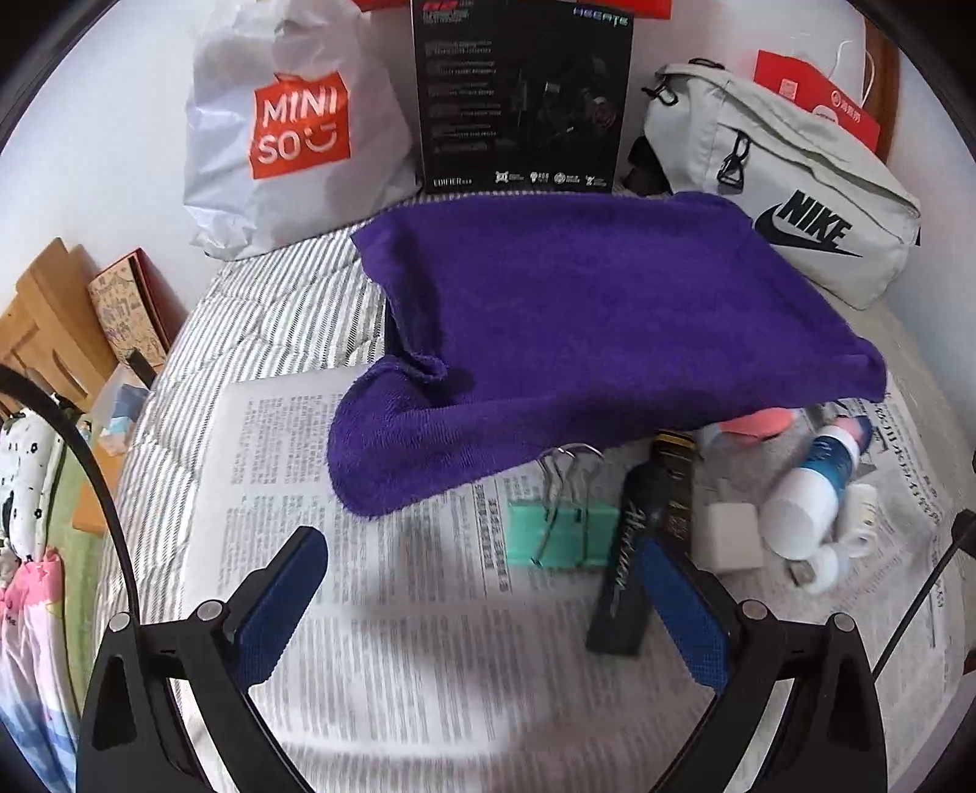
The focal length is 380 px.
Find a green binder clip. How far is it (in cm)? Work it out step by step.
Position in the image: (567, 532)
Edge pixels: (509, 505), (609, 505)
Span in the image = 609 - 509 = 100 px
Physical span: about 3.9 cm
Distance = focal length * physical span / span in the image = 380 * 3.9 / 100 = 14.8 cm
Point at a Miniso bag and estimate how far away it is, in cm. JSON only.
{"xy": [299, 136], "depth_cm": 20.3}
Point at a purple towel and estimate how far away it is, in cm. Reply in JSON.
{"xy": [543, 323], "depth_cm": 21.5}
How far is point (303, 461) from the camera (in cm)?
17.0
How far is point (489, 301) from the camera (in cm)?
22.8
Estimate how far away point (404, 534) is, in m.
0.151
